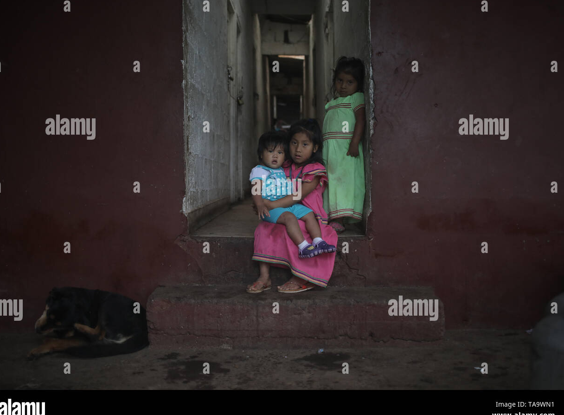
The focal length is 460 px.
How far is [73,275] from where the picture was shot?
11.8 feet

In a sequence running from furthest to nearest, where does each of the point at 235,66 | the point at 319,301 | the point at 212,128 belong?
the point at 235,66 → the point at 212,128 → the point at 319,301

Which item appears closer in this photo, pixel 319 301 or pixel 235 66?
pixel 319 301

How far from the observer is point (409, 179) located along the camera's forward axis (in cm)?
357

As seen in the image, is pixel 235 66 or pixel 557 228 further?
pixel 235 66

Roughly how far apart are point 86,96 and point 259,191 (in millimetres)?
1522

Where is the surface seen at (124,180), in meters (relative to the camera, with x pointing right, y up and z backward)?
(-1.22, 0.21, -3.57)

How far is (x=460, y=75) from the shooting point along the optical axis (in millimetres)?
3542

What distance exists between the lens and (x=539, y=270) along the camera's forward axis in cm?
357

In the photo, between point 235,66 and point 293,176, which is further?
point 235,66

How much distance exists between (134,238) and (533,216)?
306cm

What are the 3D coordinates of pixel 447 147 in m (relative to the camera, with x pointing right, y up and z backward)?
(1.27, 0.45, -3.56)

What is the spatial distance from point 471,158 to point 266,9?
781cm

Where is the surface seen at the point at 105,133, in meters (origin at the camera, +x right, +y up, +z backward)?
(-1.36, 0.57, -3.55)

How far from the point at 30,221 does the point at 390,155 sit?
2.84 m

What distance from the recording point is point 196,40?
418cm

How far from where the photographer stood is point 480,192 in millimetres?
3564

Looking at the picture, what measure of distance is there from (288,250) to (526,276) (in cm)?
184

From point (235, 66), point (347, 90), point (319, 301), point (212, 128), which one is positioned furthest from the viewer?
point (235, 66)

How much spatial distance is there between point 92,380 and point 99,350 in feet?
1.18

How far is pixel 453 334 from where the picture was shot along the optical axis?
11.6ft

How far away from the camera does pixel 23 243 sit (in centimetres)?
362

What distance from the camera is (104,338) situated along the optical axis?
10.3ft
